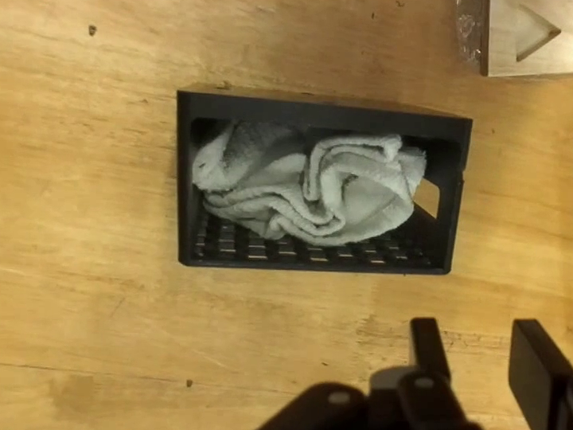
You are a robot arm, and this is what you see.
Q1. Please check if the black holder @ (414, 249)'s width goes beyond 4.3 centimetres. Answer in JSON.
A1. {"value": true}

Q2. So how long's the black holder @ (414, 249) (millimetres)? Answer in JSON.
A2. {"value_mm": 132}

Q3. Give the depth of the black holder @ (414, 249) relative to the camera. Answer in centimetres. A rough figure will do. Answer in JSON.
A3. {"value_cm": 32}

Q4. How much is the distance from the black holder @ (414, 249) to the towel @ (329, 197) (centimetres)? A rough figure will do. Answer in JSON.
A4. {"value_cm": 6}

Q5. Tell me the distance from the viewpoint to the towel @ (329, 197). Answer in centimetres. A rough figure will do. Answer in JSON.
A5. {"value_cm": 30}

